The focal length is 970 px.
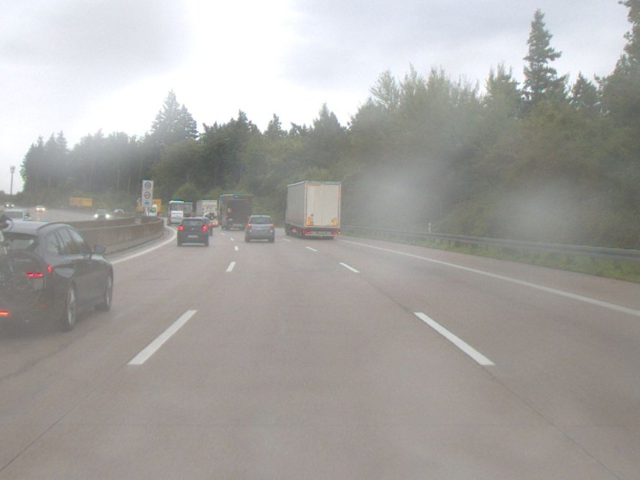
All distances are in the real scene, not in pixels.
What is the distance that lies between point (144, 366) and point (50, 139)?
8.55 feet

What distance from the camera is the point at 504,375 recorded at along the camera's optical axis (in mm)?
9495

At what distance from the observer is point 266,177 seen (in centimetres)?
6757

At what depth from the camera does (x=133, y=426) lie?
7049mm

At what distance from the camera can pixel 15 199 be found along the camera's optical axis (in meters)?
10.4

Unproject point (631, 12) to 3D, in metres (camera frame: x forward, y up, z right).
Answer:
(34.84, 7.87, 11.32)

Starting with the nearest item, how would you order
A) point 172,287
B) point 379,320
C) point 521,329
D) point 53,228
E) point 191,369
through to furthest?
point 191,369, point 53,228, point 521,329, point 379,320, point 172,287

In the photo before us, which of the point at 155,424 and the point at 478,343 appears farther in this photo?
the point at 478,343

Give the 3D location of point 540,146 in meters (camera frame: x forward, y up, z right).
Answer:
(53.85, 4.98, 12.37)

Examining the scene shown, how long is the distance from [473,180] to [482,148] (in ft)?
8.40

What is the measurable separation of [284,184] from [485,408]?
6022 centimetres

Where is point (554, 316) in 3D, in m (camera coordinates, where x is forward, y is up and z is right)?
(15.47, -1.16, 3.75)

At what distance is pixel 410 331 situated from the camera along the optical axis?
13.2 metres

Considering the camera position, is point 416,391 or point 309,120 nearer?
point 416,391

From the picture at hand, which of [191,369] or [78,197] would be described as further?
[78,197]

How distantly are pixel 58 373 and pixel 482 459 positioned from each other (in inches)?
234

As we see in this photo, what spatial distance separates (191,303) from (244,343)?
561 centimetres

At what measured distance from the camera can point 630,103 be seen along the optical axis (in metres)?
33.9

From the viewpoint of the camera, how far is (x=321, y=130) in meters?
67.5

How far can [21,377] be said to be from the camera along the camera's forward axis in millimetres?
10321

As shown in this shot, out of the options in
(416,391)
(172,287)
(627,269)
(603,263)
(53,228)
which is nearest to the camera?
(416,391)

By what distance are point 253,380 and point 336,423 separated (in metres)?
2.10

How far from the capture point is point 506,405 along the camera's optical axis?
7.95 m
